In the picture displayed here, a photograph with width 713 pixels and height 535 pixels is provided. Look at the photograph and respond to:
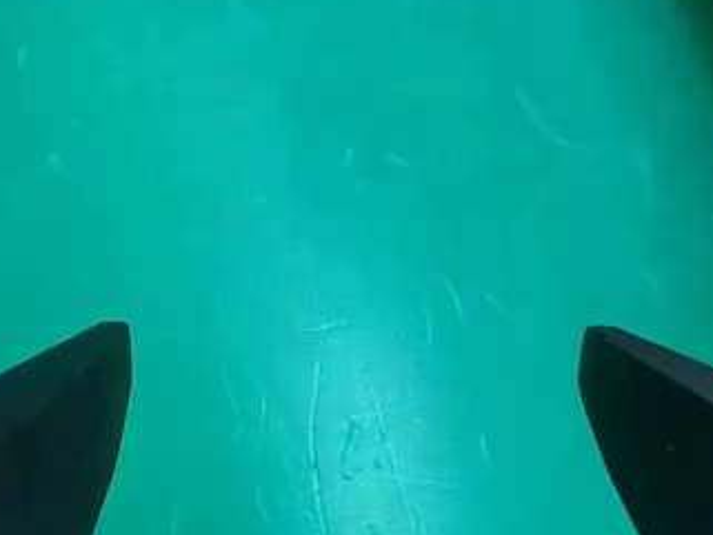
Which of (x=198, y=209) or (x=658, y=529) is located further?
(x=198, y=209)

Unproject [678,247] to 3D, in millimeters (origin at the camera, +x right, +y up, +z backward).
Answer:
(139, 9, -322)

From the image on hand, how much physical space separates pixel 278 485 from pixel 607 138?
213 mm

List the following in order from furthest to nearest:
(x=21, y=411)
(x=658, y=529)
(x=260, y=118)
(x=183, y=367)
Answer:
(x=260, y=118)
(x=183, y=367)
(x=658, y=529)
(x=21, y=411)

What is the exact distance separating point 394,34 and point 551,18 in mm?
84

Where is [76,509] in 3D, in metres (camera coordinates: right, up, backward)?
(-0.034, -0.029, -0.085)

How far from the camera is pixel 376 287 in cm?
28.4

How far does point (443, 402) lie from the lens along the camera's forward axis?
274mm

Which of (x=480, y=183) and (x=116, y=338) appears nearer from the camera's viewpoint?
(x=116, y=338)

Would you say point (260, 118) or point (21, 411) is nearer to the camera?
point (21, 411)

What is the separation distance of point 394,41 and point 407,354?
0.486 feet

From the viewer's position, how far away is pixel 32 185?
0.875ft

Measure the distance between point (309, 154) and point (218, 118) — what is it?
41 millimetres

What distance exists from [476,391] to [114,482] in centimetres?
13.5

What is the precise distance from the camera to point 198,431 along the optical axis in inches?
9.83

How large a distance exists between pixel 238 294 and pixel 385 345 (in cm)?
5.9

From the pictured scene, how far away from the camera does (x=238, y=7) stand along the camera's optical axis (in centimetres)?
31.9

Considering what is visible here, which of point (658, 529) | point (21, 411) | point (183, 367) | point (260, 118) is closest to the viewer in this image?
point (21, 411)

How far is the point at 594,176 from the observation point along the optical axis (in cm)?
32.6

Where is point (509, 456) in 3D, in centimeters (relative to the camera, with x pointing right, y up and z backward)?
(5.6, -6.9, -27.3)

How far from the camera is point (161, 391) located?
0.825 ft

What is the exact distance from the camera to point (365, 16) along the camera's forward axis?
0.333 metres

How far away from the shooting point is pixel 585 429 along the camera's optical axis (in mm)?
283
